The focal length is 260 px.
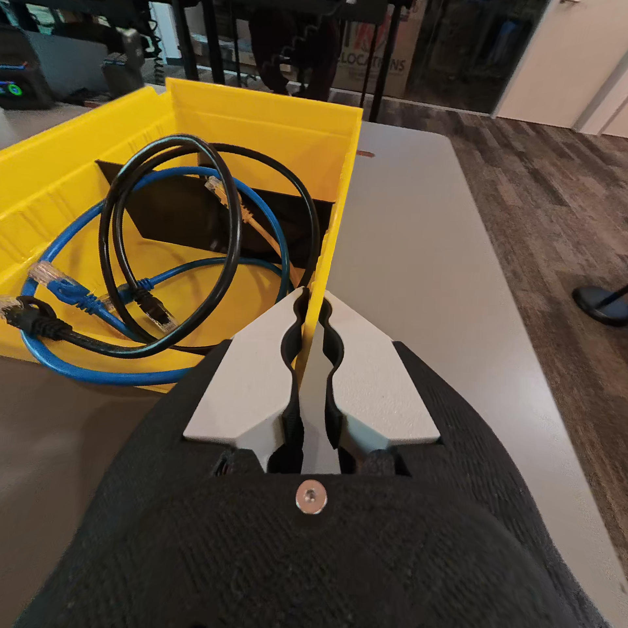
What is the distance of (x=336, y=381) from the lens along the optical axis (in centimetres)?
7.9

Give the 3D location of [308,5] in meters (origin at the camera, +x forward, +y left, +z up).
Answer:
(1.180, 0.023, 1.380)

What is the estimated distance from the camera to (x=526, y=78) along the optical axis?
9.263ft

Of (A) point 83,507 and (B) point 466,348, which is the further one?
(B) point 466,348

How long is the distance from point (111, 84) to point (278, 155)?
445mm

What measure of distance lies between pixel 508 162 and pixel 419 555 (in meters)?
3.140

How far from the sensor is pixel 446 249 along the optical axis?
1.029 feet

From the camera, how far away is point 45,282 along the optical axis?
147 millimetres

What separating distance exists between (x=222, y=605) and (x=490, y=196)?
2.445 meters

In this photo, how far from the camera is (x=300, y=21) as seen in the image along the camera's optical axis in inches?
49.78

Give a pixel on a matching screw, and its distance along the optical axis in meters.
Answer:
[311,498], 0.053 meters

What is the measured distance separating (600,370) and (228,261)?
5.104ft

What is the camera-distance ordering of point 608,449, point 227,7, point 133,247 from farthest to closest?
point 227,7 > point 608,449 > point 133,247

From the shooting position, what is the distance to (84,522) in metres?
0.050

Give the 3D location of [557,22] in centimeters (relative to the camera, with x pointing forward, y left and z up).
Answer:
(249.3, -230.7, 275.9)

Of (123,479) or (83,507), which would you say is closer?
(123,479)

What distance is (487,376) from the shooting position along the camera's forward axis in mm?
214

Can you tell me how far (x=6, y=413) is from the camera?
16.6 cm
